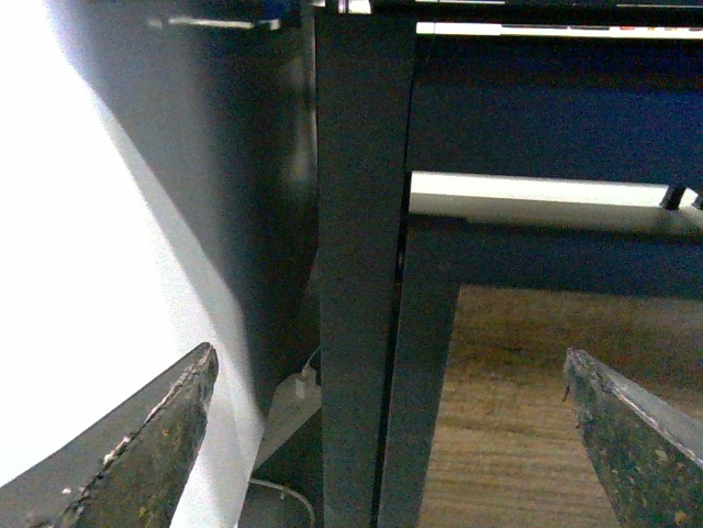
Between pixel column 76, row 89 and pixel column 107, row 488, the one lying at greater depth is pixel column 76, row 89.
Seen from the camera, pixel column 121, row 206 lies at a depth of 21 cm.
The camera depth at pixel column 597, row 406 is 9 cm.
The real-world distance between pixel column 597, row 406 and pixel column 186, row 474 is approximately 8 cm.
The straight-line distance between pixel column 678, row 413 and pixel column 121, row 206 is 22 cm.
Along the camera's viewing axis, pixel column 678, row 413 is 8 cm out.
